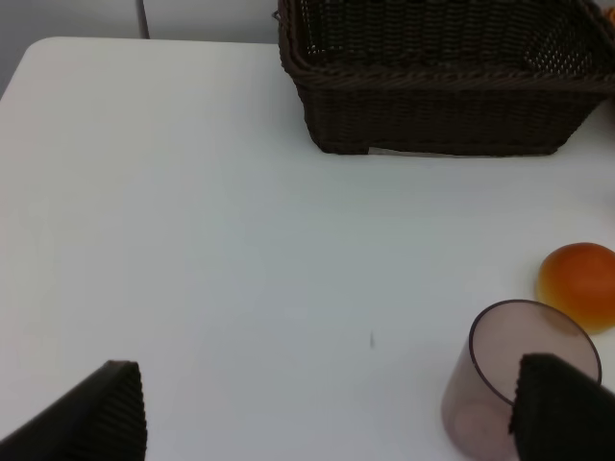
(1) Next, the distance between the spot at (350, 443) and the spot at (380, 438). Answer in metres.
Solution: Approx. 0.020 metres.
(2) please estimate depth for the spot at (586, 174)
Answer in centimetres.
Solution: Approx. 54.5 centimetres.
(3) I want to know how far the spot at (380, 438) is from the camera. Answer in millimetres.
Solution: Approx. 374 millimetres.
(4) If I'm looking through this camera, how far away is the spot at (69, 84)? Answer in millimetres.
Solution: Approx. 588 millimetres.
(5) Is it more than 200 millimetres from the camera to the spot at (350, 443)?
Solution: Yes.
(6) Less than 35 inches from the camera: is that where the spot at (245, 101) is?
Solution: Yes.
